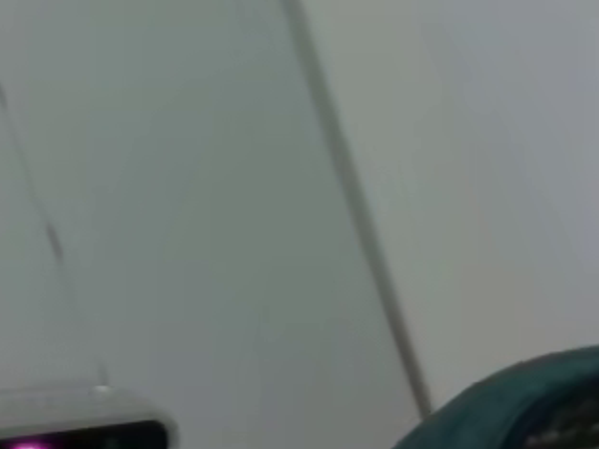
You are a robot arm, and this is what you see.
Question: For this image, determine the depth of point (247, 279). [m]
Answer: 1.42 m

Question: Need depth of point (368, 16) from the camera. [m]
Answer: 1.11 m

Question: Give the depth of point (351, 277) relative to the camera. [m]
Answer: 1.43 m

